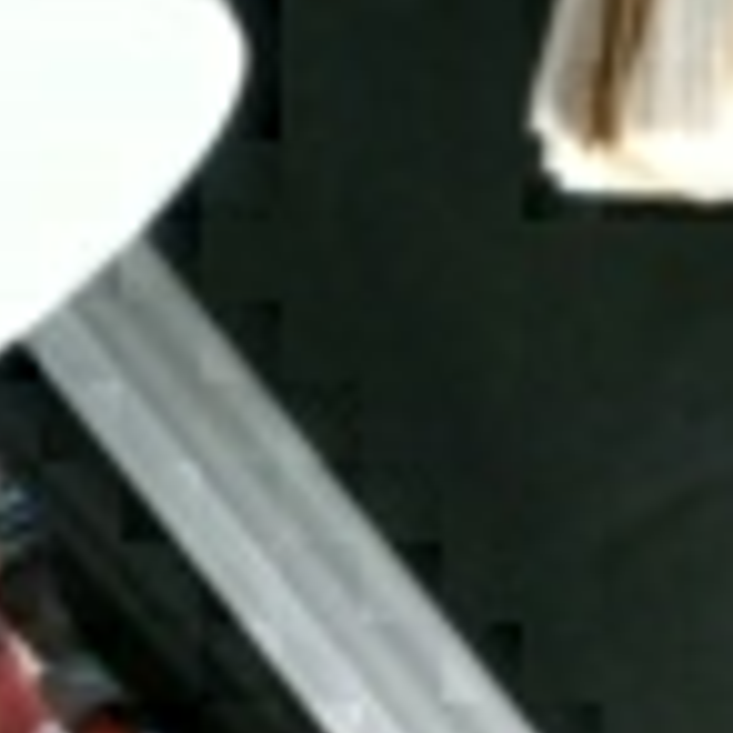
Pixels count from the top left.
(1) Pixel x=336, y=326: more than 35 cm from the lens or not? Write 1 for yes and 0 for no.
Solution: 1
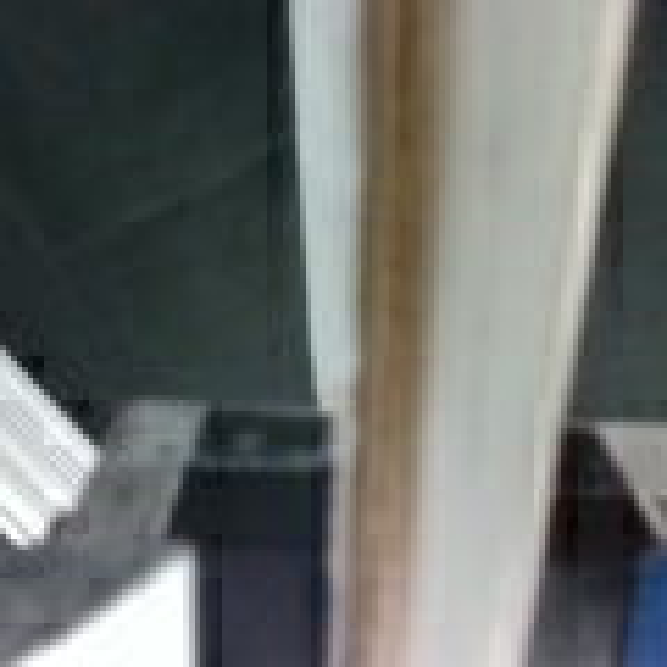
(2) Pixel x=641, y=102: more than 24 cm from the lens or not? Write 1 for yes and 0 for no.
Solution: 1
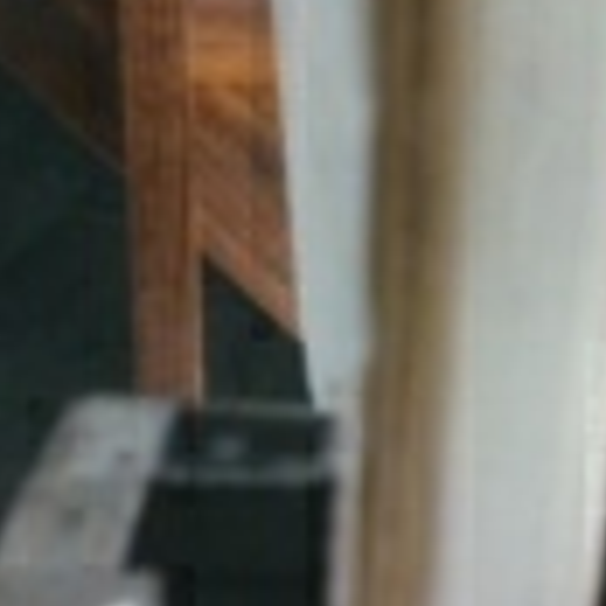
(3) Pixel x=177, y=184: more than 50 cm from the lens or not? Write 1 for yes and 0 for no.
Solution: 0
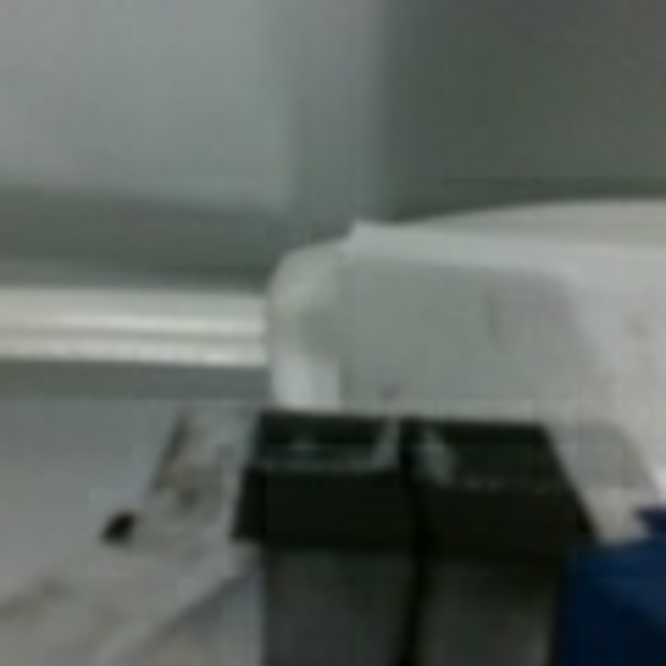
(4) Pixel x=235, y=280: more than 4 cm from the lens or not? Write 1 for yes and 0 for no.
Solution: 1
